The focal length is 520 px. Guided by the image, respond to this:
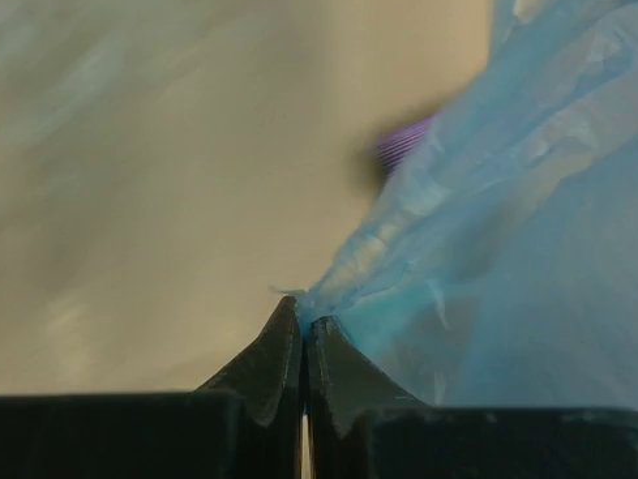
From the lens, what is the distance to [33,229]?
9.07 inches

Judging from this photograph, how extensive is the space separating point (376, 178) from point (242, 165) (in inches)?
4.82

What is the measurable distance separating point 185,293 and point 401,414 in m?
0.264

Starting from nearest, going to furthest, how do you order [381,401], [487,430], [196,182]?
1. [487,430]
2. [381,401]
3. [196,182]

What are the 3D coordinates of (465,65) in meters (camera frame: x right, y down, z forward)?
(0.133, -0.158, 0.471)

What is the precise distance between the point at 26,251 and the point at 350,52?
0.250 metres

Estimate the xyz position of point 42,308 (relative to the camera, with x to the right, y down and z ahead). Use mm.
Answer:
(-128, 32, 234)

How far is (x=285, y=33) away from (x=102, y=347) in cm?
21.8

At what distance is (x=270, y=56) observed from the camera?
12.60 inches

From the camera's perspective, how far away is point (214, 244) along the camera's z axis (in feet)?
0.969

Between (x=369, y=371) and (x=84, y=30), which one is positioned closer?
(x=369, y=371)

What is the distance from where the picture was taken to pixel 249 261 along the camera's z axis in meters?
0.313

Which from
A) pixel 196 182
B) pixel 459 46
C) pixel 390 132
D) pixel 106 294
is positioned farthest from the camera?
pixel 459 46

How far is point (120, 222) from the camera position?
0.258m

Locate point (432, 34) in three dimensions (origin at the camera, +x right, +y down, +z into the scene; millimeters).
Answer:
(96, -173, 436)

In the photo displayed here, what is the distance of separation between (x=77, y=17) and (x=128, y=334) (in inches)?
6.17

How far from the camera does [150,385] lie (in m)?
0.271

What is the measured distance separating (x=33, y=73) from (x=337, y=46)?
20.2 cm

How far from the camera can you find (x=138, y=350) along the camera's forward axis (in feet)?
0.872

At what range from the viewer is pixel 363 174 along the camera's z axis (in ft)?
1.247

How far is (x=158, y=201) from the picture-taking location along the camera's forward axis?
0.891ft

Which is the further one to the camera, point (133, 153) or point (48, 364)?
point (133, 153)

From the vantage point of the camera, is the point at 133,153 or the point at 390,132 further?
the point at 390,132
